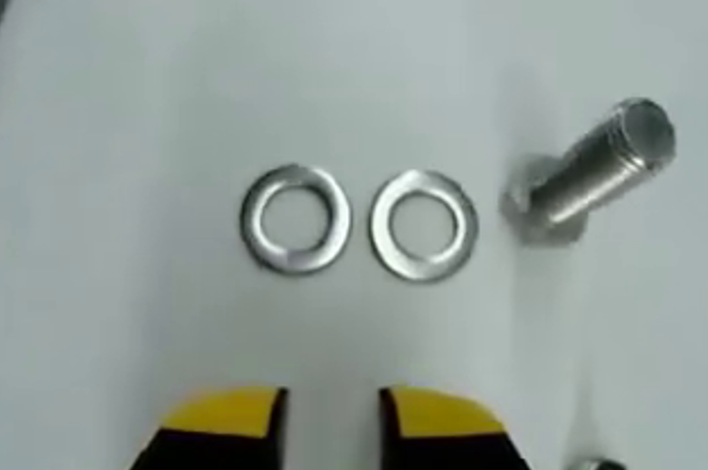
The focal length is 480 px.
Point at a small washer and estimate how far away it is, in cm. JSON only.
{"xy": [290, 260], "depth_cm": 14.8}
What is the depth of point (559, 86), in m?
0.166
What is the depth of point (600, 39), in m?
0.173
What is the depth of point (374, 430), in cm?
13.1
